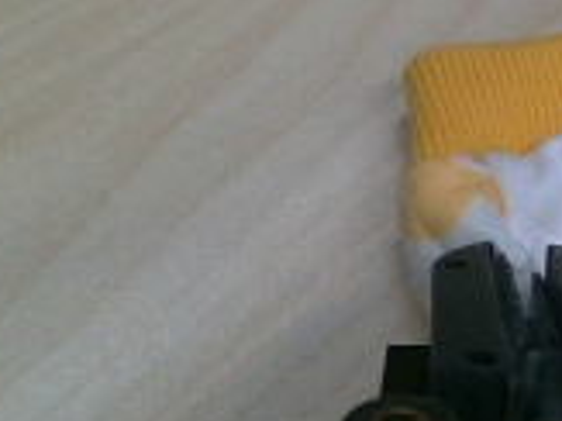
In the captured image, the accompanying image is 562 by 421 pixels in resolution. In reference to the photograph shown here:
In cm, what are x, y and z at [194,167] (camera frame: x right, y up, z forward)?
(-1.4, 0.7, 13.6)

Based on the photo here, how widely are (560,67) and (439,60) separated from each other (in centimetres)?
1.7

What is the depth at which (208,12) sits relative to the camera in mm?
149

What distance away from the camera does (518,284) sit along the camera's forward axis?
94 mm

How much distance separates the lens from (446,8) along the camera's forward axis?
146 mm

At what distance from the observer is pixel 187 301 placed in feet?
0.412

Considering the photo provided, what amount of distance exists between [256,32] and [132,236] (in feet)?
0.147

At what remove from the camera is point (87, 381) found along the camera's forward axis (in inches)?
4.78

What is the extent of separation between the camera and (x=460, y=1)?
147mm

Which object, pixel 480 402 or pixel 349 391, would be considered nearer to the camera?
pixel 480 402

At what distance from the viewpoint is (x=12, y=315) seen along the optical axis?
0.127 meters

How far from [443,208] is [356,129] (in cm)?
3.9

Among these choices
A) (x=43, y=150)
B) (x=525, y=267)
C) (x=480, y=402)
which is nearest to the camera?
(x=480, y=402)

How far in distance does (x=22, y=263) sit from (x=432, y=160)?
0.068m

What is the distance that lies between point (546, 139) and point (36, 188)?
8.4 cm

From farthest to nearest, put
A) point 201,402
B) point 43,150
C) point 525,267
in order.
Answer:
1. point 43,150
2. point 201,402
3. point 525,267

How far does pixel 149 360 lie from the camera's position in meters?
0.122

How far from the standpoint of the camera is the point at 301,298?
12.4 cm

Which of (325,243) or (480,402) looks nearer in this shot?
(480,402)

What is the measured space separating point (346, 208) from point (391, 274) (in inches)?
0.55

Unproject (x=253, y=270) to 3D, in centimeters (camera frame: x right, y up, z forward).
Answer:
(-0.4, -1.0, 12.7)

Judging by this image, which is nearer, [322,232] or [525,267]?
[525,267]

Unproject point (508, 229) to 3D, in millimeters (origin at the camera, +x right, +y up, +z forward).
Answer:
(31, -2, 100)
